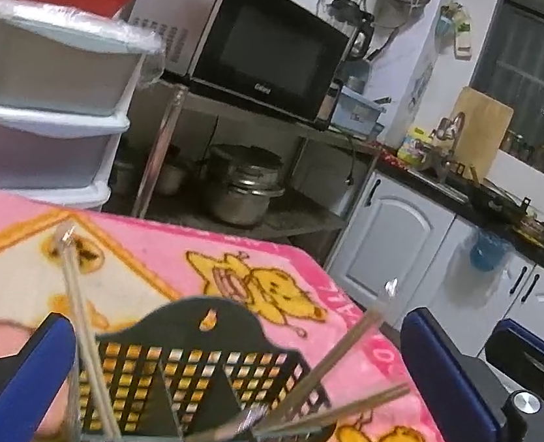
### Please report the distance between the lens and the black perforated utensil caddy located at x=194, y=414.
29.0 cm, roughly.

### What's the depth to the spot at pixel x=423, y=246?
Close to 165.2 cm.

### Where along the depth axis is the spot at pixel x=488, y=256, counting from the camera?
Depth: 139.2 cm.

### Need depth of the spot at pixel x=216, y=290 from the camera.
I'd estimate 57.0 cm.

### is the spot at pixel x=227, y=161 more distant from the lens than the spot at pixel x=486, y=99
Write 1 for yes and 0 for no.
0

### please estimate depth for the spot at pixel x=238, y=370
Somewhere near 29.5 cm.

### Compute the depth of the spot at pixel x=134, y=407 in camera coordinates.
That's 26.9 cm.

